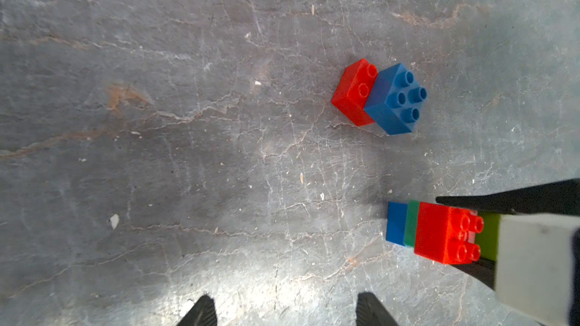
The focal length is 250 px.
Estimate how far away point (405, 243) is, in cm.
18.0
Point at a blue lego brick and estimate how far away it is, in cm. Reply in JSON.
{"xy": [397, 97], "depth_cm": 15.6}
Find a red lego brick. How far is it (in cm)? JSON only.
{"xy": [358, 77], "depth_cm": 17.1}
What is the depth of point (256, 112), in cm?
15.7
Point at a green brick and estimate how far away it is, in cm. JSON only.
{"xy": [412, 216], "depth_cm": 17.6}
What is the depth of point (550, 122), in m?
0.370
